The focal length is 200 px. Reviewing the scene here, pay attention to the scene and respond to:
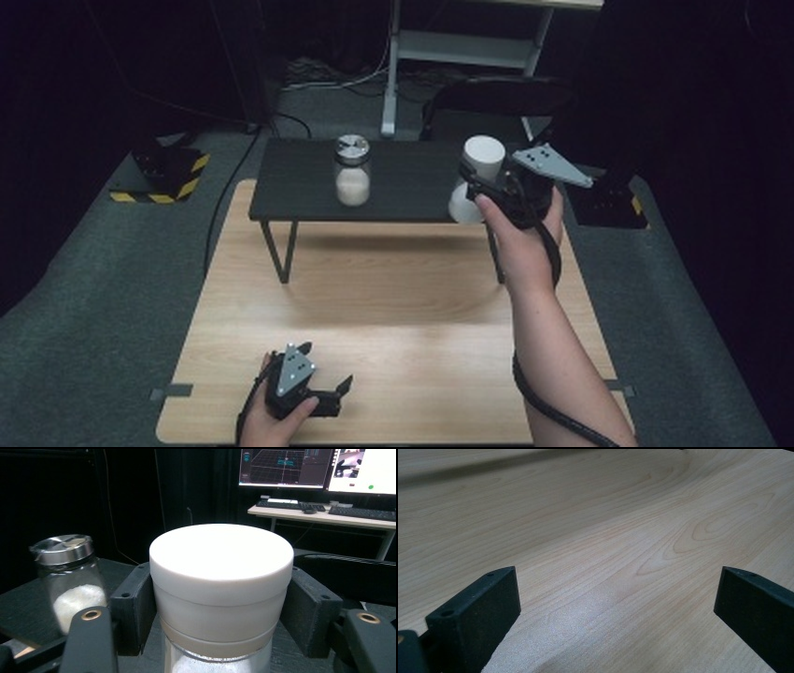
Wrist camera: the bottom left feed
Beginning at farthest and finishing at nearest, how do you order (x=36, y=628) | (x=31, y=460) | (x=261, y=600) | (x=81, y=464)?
1. (x=81, y=464)
2. (x=31, y=460)
3. (x=36, y=628)
4. (x=261, y=600)

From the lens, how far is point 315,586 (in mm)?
71

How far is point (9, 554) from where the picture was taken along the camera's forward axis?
1.005 meters

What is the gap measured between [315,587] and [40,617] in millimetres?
318

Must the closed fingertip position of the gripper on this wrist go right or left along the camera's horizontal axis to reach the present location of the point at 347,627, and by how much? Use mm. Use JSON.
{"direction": "right", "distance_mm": 35}

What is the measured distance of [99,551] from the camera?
4.889 feet

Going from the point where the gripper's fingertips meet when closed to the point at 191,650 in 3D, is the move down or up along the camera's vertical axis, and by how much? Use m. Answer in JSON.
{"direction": "down", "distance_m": 0.024}

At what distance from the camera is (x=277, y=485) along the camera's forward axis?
5.544ft

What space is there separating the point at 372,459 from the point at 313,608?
6.144 ft

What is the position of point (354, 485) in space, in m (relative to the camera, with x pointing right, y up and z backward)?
(1.136, 0.552, -1.463)

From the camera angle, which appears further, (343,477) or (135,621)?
(343,477)

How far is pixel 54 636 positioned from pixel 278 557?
270 mm

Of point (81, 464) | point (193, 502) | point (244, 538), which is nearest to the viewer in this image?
point (244, 538)

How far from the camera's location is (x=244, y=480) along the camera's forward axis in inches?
69.49

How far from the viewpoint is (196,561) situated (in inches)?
2.50

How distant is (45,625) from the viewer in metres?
0.251

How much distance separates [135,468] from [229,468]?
1067 mm

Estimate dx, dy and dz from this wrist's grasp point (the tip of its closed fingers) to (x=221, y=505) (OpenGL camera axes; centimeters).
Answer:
(24.4, 59.4, -203.8)

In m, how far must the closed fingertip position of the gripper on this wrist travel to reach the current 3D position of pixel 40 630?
0.249

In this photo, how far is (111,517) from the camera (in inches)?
57.57

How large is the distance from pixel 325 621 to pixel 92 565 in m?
0.223

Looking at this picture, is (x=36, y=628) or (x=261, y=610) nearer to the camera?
(x=261, y=610)

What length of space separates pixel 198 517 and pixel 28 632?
5.745 feet

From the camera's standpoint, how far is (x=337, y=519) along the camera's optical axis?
1233 mm

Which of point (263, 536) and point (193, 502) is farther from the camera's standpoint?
point (193, 502)

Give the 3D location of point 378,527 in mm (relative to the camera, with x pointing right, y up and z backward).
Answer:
(1016, 192, -1139)

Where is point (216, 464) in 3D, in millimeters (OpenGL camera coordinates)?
(191, 961, -2014)
